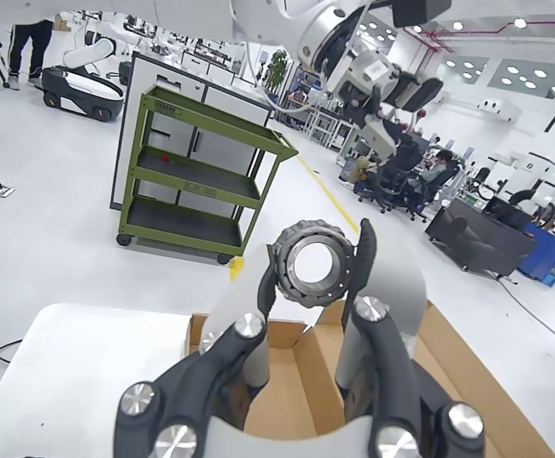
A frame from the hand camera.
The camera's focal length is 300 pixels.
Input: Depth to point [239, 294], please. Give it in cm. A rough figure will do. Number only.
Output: 10
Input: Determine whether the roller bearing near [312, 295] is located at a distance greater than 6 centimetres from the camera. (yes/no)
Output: yes
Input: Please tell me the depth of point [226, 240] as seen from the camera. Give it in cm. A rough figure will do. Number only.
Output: 168
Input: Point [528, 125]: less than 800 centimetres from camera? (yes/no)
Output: yes
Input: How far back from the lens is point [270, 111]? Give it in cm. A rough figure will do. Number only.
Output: 162
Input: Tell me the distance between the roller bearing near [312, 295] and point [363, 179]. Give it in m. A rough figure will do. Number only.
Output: 4.21
